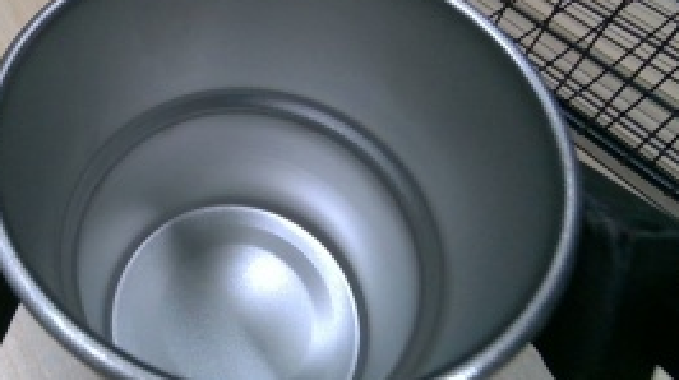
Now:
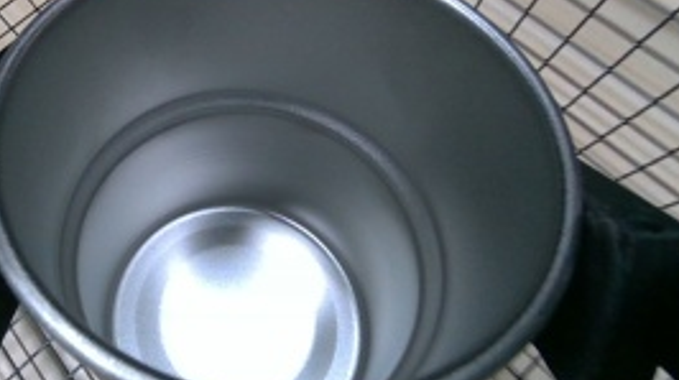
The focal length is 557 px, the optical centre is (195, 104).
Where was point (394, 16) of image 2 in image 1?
on the gripper
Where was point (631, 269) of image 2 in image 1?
on the gripper
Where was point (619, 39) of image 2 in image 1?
out of view
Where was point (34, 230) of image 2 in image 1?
on the gripper
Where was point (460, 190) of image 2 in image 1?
on the gripper
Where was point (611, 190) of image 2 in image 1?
on the gripper
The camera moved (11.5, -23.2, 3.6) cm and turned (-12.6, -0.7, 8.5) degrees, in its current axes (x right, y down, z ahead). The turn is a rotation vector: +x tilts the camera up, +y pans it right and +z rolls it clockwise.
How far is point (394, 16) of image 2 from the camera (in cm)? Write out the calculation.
Match in image 1: it moves with the camera, so can't triangulate
Depth by eye ≈ 8.5 cm
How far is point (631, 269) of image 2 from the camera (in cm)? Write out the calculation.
Match in image 1: it moves with the camera, so can't triangulate
Depth by eye ≈ 5.9 cm
